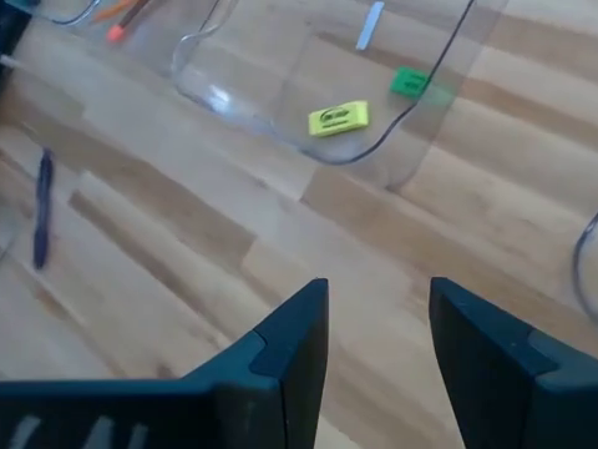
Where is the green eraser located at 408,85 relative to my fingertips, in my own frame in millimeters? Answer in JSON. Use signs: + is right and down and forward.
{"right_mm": 39, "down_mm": -47, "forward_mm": 244}

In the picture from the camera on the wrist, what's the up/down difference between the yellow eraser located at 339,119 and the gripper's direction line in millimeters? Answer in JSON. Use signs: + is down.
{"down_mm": -20}

